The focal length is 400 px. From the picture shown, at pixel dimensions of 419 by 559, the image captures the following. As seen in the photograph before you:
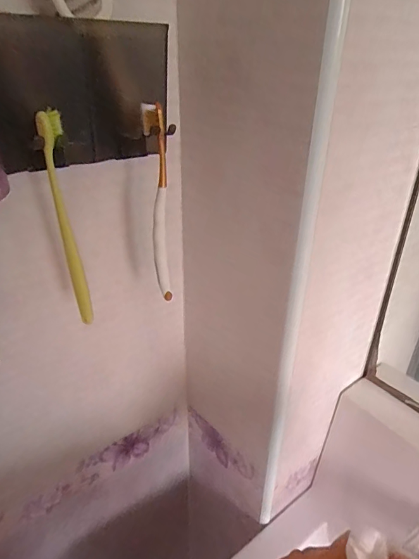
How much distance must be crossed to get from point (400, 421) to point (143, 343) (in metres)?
0.35

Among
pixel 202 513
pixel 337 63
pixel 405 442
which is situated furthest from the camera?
pixel 202 513

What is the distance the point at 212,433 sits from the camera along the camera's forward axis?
62.9 cm

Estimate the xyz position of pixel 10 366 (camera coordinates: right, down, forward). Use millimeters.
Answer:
(-218, 95, 438)

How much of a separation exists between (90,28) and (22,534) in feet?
2.02

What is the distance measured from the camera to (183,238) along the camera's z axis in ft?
1.66

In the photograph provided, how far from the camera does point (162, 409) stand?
2.030 ft

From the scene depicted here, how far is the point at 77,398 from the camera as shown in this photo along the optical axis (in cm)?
51.3

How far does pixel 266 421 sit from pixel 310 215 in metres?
0.27

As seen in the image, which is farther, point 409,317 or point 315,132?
point 409,317

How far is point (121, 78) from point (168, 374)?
0.40 metres

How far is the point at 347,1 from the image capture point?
0.909 feet

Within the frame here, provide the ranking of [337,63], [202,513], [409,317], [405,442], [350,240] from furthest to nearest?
[202,513]
[409,317]
[405,442]
[350,240]
[337,63]

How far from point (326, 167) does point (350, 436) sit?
0.41 m

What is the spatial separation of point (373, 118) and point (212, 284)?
0.841ft

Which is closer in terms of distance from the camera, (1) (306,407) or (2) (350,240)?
(2) (350,240)

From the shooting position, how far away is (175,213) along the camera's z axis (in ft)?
1.61

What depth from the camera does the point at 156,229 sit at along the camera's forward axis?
37.0 centimetres

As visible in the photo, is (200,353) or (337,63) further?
(200,353)

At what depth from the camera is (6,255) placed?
1.232ft

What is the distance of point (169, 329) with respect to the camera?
1.841 ft

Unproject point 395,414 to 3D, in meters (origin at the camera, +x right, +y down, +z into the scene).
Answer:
(0.246, 0.178, 0.529)

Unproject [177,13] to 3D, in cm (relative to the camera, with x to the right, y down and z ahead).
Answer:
(-3.1, -25.7, 38.7)
